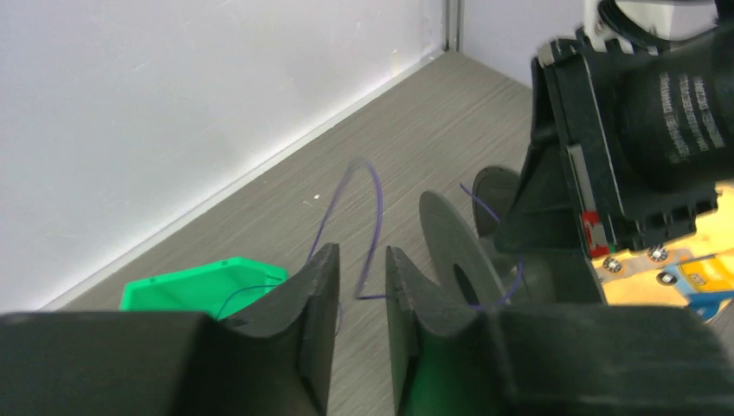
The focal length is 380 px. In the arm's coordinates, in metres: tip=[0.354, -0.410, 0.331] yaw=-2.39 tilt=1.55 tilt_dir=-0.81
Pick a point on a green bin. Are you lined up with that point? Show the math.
Green bin: at (195, 289)
Going straight down, the gripper lands at: (407, 409)
Offset right in the picture ≈ -0.248 m
Offset up in the picture ≈ 0.128 m
Picture right, in the arm's axes = (cos(yaw), sin(yaw)) = (cos(-2.39), sin(-2.39)) = (-0.731, -0.683)
Picture up, in the arm's axes = (-sin(yaw), cos(yaw)) = (0.683, -0.731)
Move = offset right × picture right + offset up × picture up = -0.248 × (-0.731, -0.683) + 0.128 × (0.683, -0.731) = (0.269, 0.076) m
Target = tip + move = (0.354, -0.410) + (0.269, 0.076) = (0.623, -0.334) m
Distance to move = √(0.269² + 0.076²) = 0.280 m
Lined up (within 0.02 m)? 0.280 ≥ 0.02, so no
